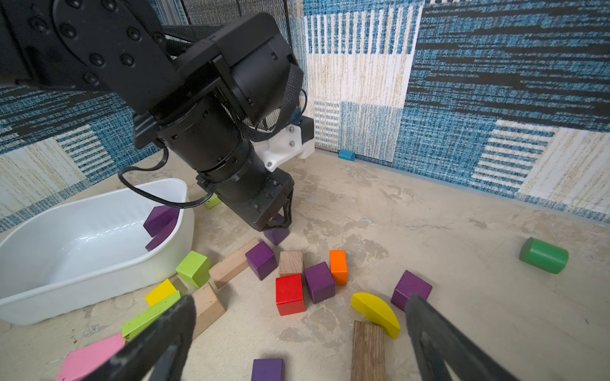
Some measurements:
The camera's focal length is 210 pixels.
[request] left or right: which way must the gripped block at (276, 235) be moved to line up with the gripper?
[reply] right
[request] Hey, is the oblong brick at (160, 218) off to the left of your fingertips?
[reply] yep
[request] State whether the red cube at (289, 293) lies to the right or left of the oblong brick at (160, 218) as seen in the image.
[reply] right
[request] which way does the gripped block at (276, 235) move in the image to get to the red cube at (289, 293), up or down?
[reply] down
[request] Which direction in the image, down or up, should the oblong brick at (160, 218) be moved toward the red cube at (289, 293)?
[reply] down
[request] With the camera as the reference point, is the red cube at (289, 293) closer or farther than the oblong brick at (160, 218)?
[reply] closer
